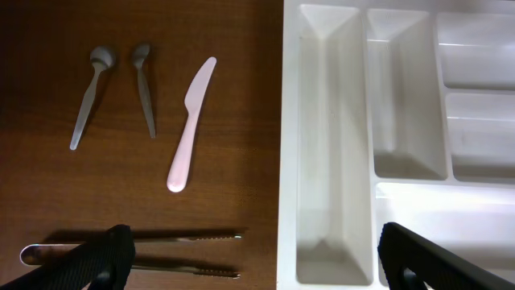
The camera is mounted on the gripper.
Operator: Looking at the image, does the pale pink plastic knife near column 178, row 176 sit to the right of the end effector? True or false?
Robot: False.
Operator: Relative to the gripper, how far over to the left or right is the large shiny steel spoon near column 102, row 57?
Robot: Left 194 mm.
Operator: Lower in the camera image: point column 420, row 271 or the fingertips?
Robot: Point column 420, row 271.
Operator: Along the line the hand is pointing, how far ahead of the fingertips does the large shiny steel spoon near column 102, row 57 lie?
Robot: 268 mm.
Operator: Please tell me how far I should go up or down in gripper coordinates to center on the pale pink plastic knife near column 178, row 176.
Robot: Down 90 mm.
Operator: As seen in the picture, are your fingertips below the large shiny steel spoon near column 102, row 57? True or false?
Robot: True.
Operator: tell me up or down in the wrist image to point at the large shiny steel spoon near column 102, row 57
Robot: Up.
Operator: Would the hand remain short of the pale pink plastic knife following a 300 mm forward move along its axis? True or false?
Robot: False.
